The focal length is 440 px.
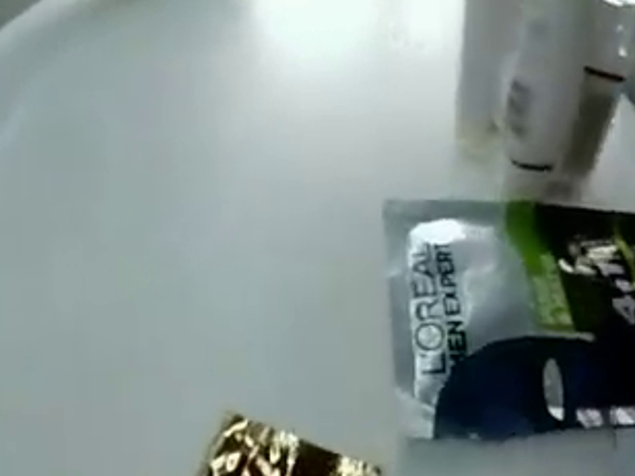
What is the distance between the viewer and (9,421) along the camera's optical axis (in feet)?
0.512

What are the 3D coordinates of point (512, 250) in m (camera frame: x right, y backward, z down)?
(0.092, -0.192, 0.002)

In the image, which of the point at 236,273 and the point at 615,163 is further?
the point at 615,163

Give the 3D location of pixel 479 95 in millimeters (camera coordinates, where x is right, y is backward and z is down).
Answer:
(88, -217, -80)

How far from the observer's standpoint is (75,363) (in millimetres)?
175

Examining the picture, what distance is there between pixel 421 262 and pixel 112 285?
151mm

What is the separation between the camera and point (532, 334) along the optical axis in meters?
0.163

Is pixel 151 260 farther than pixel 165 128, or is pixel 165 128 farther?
pixel 165 128

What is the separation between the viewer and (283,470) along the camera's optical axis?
0.454ft

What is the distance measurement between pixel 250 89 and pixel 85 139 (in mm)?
135

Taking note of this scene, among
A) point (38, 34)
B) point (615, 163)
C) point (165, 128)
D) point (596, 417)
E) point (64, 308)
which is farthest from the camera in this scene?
point (38, 34)

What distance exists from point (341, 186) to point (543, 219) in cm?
10.7

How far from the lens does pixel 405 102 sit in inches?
11.27

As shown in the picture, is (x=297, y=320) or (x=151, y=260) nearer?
(x=297, y=320)

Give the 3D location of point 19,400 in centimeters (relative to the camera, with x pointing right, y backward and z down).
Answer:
(-14.3, -16.3, 7.2)

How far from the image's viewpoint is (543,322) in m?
0.166

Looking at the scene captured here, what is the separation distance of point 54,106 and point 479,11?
38.8cm

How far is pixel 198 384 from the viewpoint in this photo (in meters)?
0.164

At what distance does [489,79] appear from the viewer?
203mm

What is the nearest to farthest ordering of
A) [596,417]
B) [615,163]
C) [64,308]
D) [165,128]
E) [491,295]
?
1. [596,417]
2. [491,295]
3. [64,308]
4. [615,163]
5. [165,128]

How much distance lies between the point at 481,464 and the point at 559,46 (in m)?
0.159

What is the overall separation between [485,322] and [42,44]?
29.92 inches

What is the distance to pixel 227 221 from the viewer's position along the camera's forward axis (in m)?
0.224
